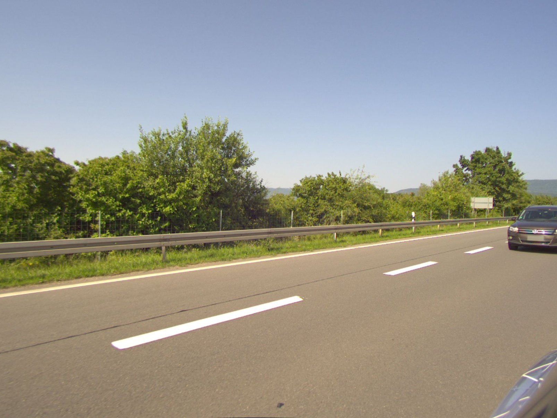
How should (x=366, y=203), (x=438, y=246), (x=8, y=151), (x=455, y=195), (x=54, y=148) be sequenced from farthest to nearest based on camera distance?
(x=455, y=195), (x=366, y=203), (x=438, y=246), (x=54, y=148), (x=8, y=151)

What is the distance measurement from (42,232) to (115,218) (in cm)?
194

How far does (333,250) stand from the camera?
41.6 feet

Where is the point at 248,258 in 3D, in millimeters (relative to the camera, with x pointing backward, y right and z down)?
(-10648, -932, 1461)

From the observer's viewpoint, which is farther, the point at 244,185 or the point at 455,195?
the point at 455,195

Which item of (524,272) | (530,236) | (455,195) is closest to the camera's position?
(524,272)

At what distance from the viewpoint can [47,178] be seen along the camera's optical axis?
945cm

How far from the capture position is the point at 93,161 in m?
11.2

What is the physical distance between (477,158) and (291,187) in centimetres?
3603

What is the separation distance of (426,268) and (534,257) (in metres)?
4.97

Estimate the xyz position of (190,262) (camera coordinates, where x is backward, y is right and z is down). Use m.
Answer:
(-9.32, -2.40, 1.40)

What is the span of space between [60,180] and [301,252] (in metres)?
8.16

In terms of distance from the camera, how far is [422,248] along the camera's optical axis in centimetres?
1336

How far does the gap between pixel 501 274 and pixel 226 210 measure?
871cm

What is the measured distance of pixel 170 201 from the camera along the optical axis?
1117cm

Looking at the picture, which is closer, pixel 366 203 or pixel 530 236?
pixel 530 236

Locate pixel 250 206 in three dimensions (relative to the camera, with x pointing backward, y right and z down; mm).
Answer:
(-15713, -1318, -127)

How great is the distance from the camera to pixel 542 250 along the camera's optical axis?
42.8 feet

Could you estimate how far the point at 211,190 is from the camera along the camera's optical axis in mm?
12417

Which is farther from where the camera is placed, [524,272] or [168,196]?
[168,196]

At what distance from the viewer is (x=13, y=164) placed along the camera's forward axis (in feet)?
30.3

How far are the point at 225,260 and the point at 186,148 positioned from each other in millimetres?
4755

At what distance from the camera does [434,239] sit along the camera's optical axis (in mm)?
17426
